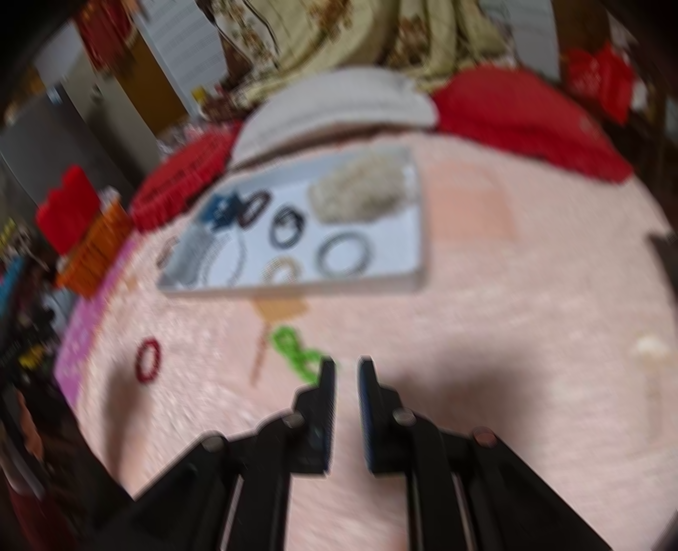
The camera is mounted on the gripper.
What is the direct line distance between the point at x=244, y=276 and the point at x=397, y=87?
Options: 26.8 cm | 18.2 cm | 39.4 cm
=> 39.4 cm
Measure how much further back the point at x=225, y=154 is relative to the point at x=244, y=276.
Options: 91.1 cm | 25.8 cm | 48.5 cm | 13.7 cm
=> 13.7 cm
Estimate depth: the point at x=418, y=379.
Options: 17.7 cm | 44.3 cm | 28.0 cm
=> 17.7 cm
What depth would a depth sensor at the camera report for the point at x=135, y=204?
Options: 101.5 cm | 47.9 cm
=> 47.9 cm
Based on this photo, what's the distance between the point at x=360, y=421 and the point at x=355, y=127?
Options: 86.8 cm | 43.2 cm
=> 43.2 cm
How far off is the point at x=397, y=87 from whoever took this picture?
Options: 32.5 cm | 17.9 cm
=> 32.5 cm
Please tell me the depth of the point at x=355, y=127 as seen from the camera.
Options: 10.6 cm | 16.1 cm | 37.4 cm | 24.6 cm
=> 37.4 cm
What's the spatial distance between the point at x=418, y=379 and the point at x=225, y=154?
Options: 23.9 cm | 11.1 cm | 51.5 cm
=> 51.5 cm
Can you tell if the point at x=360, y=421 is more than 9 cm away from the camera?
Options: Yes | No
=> Yes
